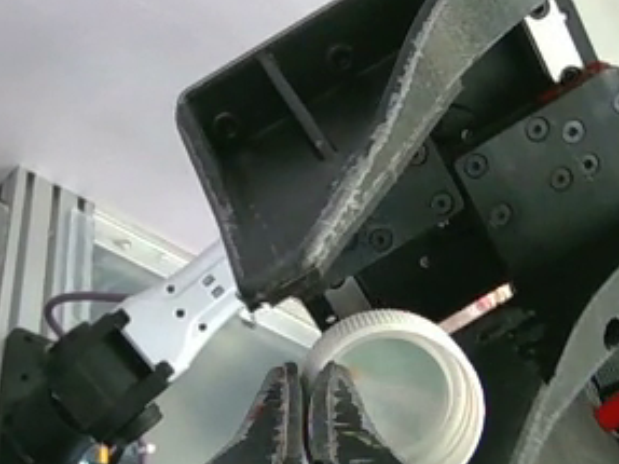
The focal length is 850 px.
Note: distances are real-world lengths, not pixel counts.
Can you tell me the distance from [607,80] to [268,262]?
120 millimetres

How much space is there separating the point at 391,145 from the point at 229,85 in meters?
0.054

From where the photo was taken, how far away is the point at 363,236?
0.710ft

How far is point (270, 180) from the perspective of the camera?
165 mm

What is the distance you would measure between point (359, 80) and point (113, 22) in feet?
2.032

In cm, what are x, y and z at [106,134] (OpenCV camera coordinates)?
(-20.1, -9.6, 84.4)

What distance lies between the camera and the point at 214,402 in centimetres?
84.9

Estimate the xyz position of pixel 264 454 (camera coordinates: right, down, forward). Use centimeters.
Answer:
(-0.6, 2.8, 10.5)

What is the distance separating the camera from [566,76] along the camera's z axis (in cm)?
21.9

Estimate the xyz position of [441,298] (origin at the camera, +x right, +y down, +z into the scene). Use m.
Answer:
(0.037, 0.019, 0.236)

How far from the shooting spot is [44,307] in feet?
2.498

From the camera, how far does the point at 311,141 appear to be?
0.554ft

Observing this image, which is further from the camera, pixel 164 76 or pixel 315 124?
pixel 164 76

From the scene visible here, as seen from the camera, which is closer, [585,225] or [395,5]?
[395,5]

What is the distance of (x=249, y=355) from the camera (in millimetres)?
940

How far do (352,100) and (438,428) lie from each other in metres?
0.074

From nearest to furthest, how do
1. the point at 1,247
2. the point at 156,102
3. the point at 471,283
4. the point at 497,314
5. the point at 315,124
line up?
1. the point at 315,124
2. the point at 497,314
3. the point at 471,283
4. the point at 1,247
5. the point at 156,102

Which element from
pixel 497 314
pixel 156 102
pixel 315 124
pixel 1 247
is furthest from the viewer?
pixel 156 102

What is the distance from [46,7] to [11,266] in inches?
9.06

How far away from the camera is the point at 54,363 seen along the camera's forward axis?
0.576 meters

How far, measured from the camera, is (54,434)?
619mm

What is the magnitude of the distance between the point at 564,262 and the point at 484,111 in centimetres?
4.5

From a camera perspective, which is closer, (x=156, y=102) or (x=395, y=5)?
(x=395, y=5)
